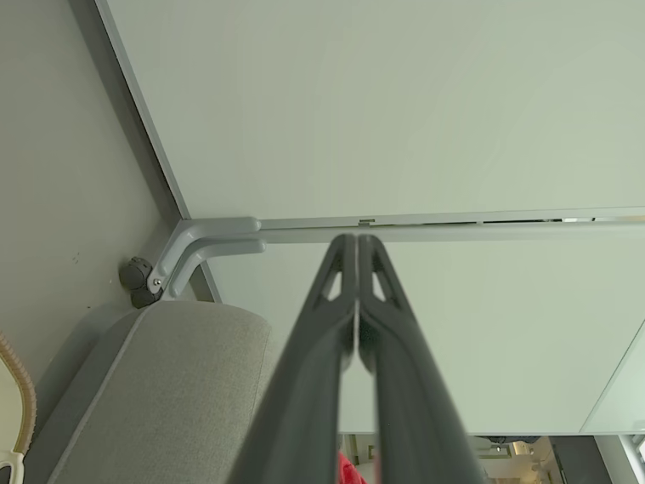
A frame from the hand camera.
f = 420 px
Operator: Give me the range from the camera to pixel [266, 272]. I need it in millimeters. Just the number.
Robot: 1062
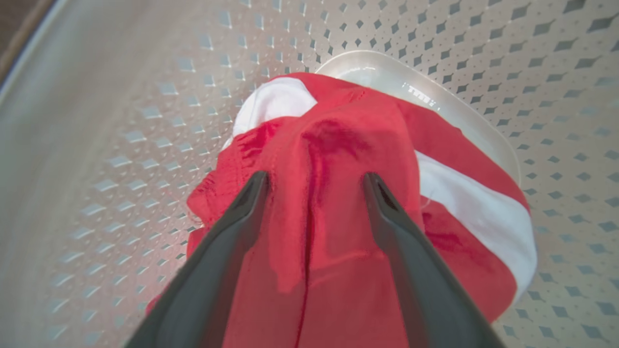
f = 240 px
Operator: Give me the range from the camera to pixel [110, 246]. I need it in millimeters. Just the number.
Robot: 114
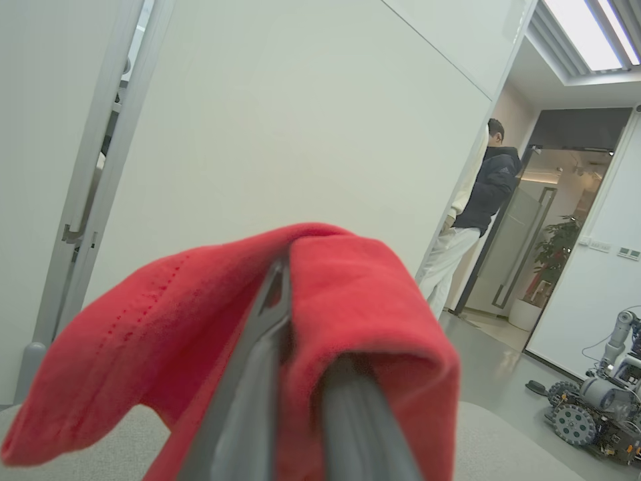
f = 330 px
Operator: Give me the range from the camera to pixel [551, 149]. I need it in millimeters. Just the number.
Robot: 3965
